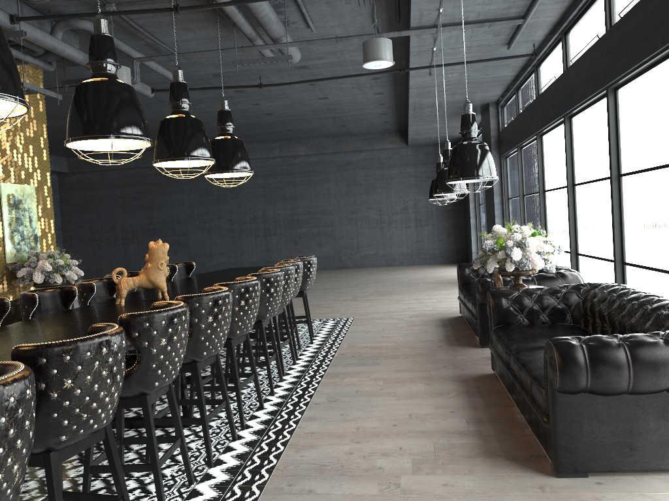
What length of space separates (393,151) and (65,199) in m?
11.5

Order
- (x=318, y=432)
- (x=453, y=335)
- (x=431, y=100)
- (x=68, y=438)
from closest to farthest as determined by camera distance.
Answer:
(x=68, y=438) < (x=318, y=432) < (x=453, y=335) < (x=431, y=100)

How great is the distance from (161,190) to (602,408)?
1831cm

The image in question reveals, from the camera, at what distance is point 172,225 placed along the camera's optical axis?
1971cm

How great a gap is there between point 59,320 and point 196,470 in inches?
57.4

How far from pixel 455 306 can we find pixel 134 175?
13.9 metres

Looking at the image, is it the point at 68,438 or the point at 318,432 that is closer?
the point at 68,438

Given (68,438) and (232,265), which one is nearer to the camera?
(68,438)

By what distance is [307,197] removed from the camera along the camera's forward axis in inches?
752

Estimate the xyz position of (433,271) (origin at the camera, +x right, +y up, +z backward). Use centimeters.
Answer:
(275, -75, -1609)

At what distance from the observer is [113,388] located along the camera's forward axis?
2.41 meters

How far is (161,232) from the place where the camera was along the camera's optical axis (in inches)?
779

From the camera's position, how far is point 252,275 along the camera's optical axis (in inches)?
198

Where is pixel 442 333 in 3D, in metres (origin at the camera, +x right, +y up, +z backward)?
(1.38, -1.14, -7.40)

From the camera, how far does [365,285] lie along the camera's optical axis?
1366 cm

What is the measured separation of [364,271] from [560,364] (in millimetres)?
14456

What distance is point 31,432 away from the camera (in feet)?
5.87

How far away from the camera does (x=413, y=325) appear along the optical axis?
8.07 m

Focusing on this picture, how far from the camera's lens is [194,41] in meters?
8.64

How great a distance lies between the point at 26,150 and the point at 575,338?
790 cm

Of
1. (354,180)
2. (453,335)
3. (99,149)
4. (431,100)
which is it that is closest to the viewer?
(99,149)

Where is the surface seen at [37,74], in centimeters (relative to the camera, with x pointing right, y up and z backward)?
(-443, 255, -863)
